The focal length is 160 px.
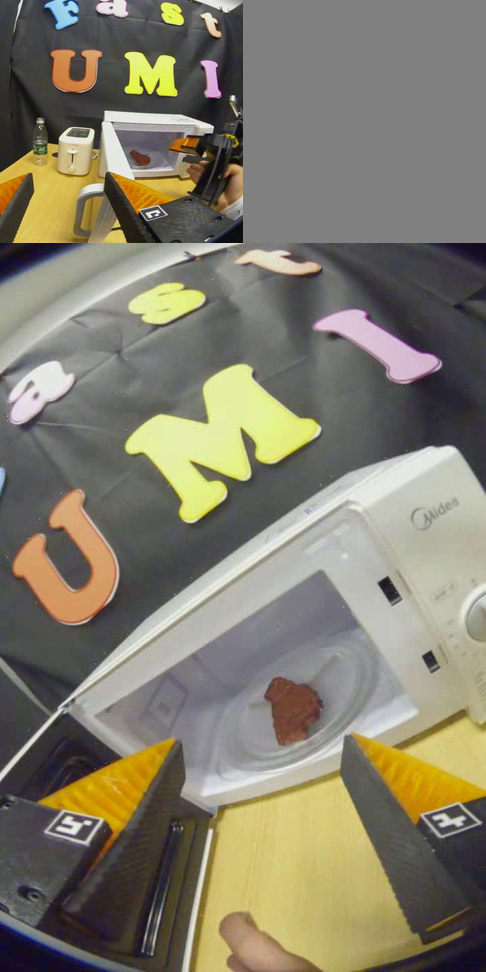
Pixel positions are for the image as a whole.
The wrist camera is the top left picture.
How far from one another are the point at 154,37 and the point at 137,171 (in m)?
0.890

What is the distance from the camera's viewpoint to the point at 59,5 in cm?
72.3

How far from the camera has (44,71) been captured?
0.783m

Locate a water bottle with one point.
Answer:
(40, 141)

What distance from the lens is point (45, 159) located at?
0.555 meters

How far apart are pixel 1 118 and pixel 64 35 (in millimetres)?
706

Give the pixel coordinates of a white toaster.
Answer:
(76,150)

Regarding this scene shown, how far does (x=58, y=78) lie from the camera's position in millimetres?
811

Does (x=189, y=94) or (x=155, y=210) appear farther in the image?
(x=189, y=94)

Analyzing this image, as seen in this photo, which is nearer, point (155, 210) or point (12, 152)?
point (155, 210)

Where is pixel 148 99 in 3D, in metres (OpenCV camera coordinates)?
(0.170, -0.142, 0.935)

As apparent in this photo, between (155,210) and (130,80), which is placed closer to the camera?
(155,210)

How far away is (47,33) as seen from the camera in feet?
2.476

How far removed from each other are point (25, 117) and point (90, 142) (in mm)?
564

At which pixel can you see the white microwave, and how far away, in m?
(157,121), 0.531 m

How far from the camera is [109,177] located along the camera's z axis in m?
0.144

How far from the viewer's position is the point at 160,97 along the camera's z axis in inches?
37.12

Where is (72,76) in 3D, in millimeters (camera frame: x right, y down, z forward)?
(-276, -295, 830)

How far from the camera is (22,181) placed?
10.8 centimetres

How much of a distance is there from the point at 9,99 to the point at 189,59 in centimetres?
120.3
